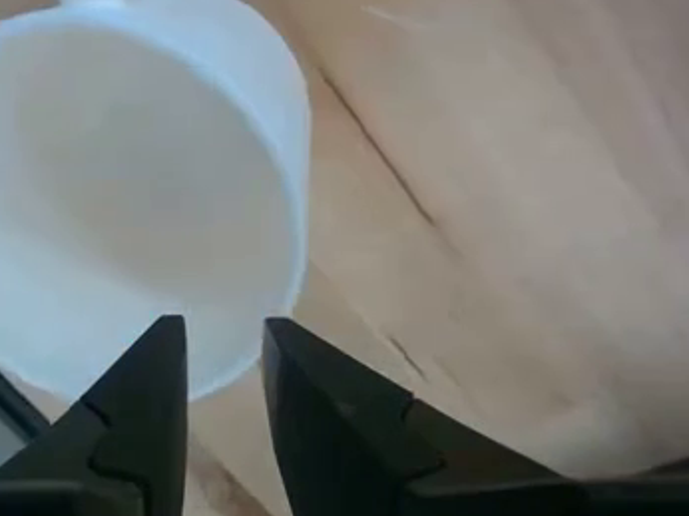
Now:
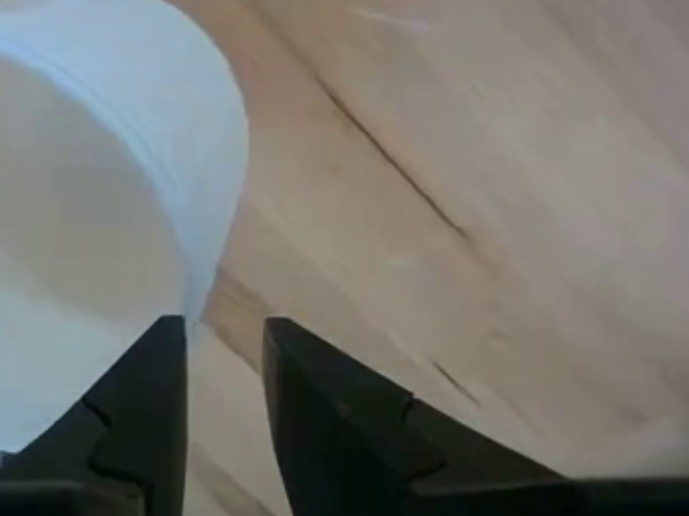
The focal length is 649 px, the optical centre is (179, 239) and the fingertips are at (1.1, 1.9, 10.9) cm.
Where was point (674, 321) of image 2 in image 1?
[606, 316]
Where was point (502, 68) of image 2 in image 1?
[483, 72]
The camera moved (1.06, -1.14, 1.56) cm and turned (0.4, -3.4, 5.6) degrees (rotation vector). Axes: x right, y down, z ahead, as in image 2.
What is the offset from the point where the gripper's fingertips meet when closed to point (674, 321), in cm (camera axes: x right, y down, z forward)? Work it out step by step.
Match in image 1: (606, 316)
Lens distortion: small
With the camera's turn undone = (606, 316) rotated by (-0.4, 3.4, -5.6) degrees = (670, 278)
Disparity in y = 278 - 321 = -43 px
Pixels from centre = 278 - 239 = 39 px
Depth = (focal length · move down - pixels from centre · move ahead) / disparity = (649 · (-1.14) - 39 · 1.56) / (-43) = (-739.86 - 60.84) / (-43) = -800.7 / (-43) = 18.6 cm
Right of the camera ≈ 14.4 cm
Down from the camera ≈ 2.4 cm
From the fingertips = (right, down, depth) - fingertips = (14.4, 2.4, 18.6) - (1.1, 1.9, 10.9) = (13.3, 0.5, 7.7) cm
Would closing now pinch that exact spot? no
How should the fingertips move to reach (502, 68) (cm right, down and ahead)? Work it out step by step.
Match in image 1: (483, 72)
Lens distortion: small
With the camera's turn undone = (483, 72) rotated by (-0.4, 3.4, -5.6) degrees = (512, 40)
Disparity in y = 40 - 68 = -28 px
Pixels from centre = 40 - 239 = -199 px
Depth = (focal length · move down - pixels from centre · move ahead) / disparity = (649 · (-1.14) - (-199) · 1.56) / (-28) = (-739.86 - (-310.44)) / (-28) = -429.42 / (-28) = 15.3 cm
Right of the camera = (x - centre x) · depth / focal length = (502 - 179) · 15.3 / 649 = 7.6 cm
Down from the camera = (y - centre y) · depth / focal length = (68 - 239) · 15.3 / 649 = -4.0 cm
From the fingertips = (right, down, depth) - fingertips = (7.6, -4.0, 15.3) - (1.1, 1.9, 10.9) = (6.5, -5.9, 4.4) cm
Would closing now pinch that exact spot? no
